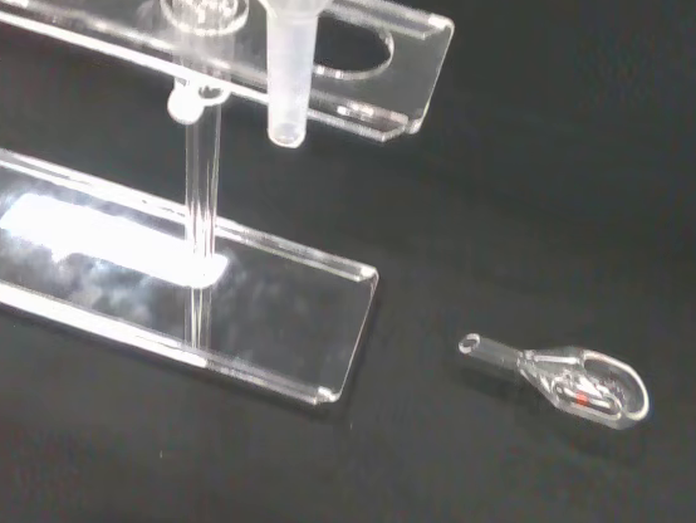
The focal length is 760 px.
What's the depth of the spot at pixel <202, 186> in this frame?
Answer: The distance from the camera to the spot at pixel <202, 186> is 39 cm.
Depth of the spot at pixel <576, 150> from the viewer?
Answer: From the viewpoint of this photo, the spot at pixel <576, 150> is 59 cm away.
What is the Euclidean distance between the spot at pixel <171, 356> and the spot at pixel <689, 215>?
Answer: The spot at pixel <689, 215> lies at a distance from the spot at pixel <171, 356> of about 38 cm.
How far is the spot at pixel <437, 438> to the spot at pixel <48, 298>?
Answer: The vector from the spot at pixel <437, 438> to the spot at pixel <48, 298> has a length of 23 cm.
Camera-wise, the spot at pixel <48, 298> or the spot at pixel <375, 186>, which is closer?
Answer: Between the spot at pixel <48, 298> and the spot at pixel <375, 186>, the one closer to the camera is the spot at pixel <48, 298>.
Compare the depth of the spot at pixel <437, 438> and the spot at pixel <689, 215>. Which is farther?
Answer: For the spot at pixel <437, 438> versus the spot at pixel <689, 215>, the deeper object is the spot at pixel <689, 215>.
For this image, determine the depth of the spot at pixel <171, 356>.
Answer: Relative to the camera, the spot at pixel <171, 356> sits at a depth of 42 cm.
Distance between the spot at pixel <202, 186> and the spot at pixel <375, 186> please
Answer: Measured point to point, the spot at pixel <202, 186> and the spot at pixel <375, 186> are 17 cm apart.
